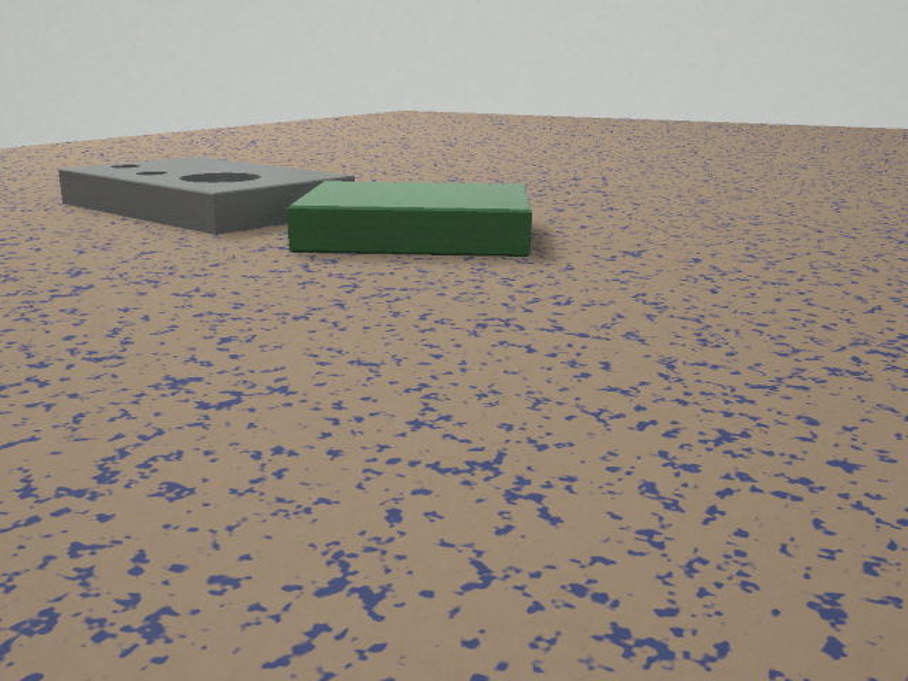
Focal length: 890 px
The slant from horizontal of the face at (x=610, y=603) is 0 deg.
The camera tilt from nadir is 73 deg.
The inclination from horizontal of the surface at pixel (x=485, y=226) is 90 deg.
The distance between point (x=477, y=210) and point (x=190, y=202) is 9.6 cm.
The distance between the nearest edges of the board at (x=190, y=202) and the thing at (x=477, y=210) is 0.5 cm.
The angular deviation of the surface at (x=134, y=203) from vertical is 0 deg.
